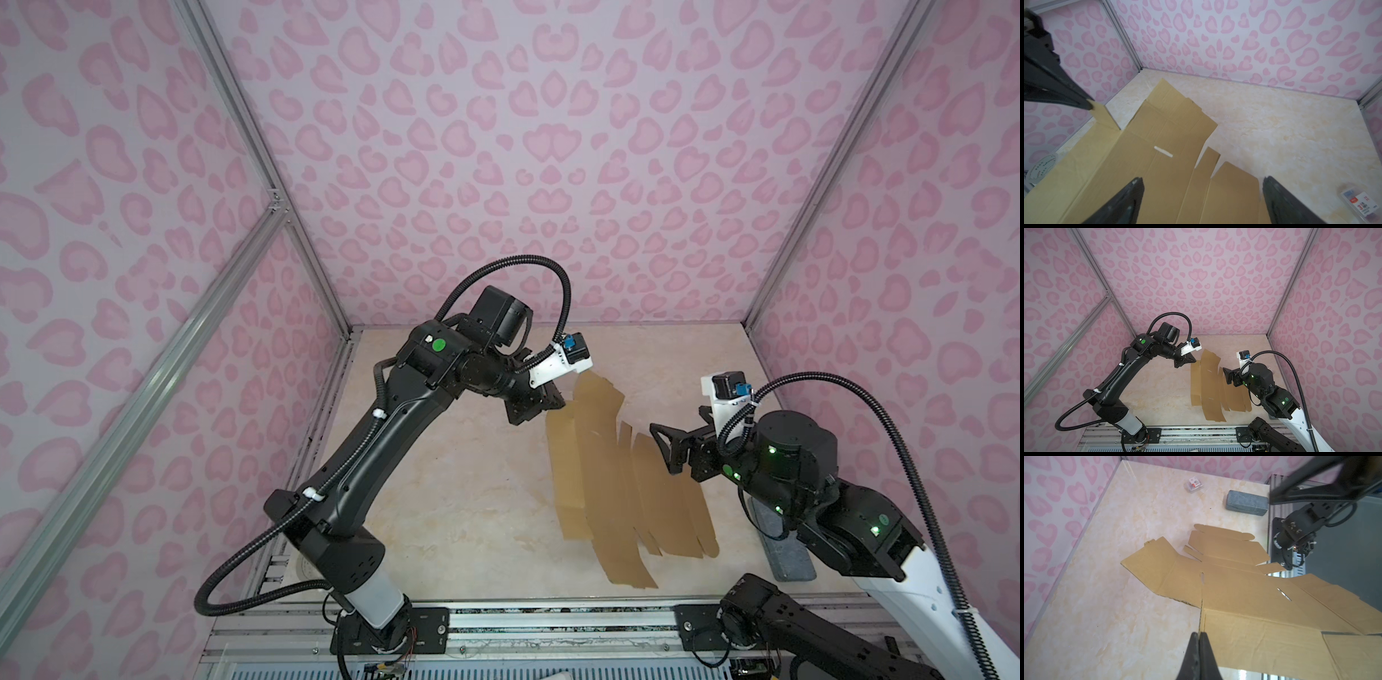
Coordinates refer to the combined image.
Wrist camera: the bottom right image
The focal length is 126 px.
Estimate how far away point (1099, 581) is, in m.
0.436
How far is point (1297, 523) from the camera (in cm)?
35.3
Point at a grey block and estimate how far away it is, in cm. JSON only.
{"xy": [1247, 503], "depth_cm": 49.0}
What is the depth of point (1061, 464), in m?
0.409
